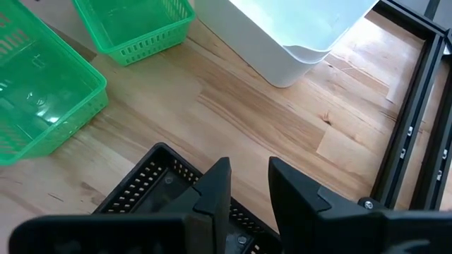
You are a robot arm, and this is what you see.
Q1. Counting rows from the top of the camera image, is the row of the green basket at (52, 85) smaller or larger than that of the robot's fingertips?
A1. smaller

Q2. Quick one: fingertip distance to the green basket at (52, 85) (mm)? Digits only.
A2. 285

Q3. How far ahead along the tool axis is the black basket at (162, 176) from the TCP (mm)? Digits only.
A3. 129

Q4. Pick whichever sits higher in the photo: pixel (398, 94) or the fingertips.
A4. pixel (398, 94)

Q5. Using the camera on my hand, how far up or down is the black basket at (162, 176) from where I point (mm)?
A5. 88 down

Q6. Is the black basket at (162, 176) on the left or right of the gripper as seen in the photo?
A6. left

